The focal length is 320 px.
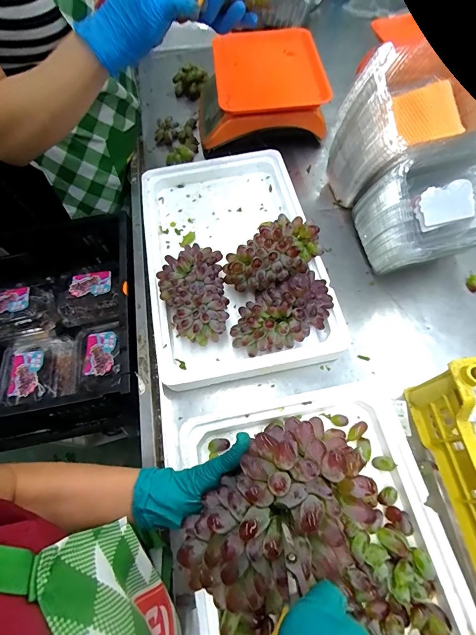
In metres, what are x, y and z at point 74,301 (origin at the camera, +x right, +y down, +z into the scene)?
(-0.392, -0.039, 0.758)

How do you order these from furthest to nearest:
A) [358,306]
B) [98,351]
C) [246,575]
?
[98,351] → [358,306] → [246,575]

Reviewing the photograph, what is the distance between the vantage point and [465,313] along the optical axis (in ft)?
1.88

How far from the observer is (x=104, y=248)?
0.77m

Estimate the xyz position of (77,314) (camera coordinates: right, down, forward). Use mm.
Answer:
(-384, -7, 758)

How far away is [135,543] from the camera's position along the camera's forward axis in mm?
268

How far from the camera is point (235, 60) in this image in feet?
2.47

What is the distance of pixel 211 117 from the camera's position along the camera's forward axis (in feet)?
2.55

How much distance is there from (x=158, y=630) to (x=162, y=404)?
27.8 centimetres

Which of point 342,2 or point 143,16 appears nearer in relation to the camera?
point 143,16

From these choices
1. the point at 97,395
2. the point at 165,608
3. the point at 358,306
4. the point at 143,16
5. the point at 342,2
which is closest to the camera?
the point at 165,608

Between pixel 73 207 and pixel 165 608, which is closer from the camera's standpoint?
pixel 165 608

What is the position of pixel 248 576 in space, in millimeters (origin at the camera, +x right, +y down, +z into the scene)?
(9, 210, 257)

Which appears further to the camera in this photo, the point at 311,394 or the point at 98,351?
the point at 98,351

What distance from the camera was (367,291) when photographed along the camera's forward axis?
0.59m

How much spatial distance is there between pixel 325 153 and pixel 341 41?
1003 mm

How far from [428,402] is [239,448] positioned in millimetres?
317

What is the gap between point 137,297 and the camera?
0.58m

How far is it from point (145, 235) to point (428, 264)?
55.6 centimetres

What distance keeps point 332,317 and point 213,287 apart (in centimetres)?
20.1

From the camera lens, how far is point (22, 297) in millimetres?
755

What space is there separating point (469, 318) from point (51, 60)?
0.77 metres

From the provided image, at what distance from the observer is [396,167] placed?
47.9 cm
